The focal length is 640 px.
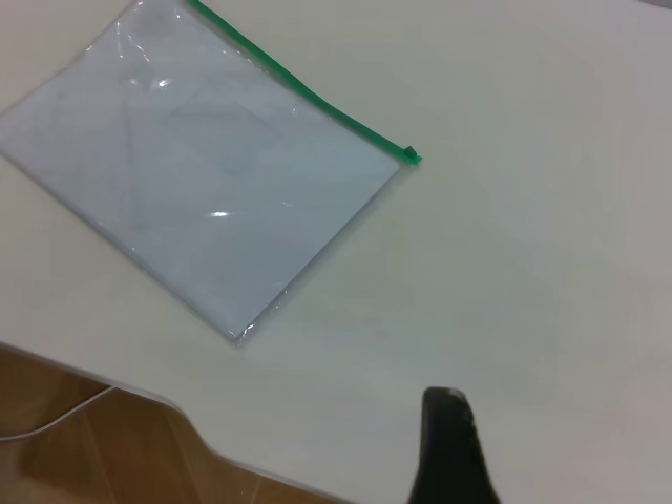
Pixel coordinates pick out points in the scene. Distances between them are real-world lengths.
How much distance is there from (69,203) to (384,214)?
0.856 feet

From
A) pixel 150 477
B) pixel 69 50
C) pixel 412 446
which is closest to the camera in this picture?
pixel 412 446

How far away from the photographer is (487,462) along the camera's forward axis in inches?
17.60

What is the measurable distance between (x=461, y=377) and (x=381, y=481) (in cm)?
9.7

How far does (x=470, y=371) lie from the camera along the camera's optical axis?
0.478 meters

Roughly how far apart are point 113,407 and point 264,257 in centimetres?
88.1

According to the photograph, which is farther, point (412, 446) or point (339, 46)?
point (339, 46)

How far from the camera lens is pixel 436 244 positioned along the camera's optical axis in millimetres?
529

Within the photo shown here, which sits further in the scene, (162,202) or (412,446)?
(162,202)

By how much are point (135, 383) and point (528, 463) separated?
0.929 feet

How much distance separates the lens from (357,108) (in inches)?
23.35

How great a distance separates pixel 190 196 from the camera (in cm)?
53.7

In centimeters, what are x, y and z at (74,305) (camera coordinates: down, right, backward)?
(3.6, -19.5, -48.9)

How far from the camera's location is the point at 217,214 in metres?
0.530

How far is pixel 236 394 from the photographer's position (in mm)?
461

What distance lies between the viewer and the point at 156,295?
0.495 meters

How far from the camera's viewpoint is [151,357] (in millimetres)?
472

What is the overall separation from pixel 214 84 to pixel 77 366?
283 mm

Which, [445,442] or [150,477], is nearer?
[445,442]

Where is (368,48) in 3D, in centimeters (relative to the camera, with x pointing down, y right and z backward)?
(-20.5, 3.7, -63.0)

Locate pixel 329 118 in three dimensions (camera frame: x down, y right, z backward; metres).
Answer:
(-0.128, -0.001, -0.586)

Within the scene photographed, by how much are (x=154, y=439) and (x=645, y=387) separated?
977mm

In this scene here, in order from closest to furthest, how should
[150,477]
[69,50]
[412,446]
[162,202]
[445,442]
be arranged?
1. [445,442]
2. [412,446]
3. [162,202]
4. [69,50]
5. [150,477]
